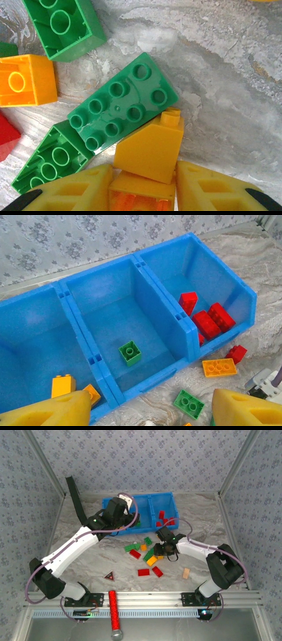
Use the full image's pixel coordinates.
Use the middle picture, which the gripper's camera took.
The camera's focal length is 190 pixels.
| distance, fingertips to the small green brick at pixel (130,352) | 0.274 m |
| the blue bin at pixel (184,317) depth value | 0.313 m |
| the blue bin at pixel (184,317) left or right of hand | right |
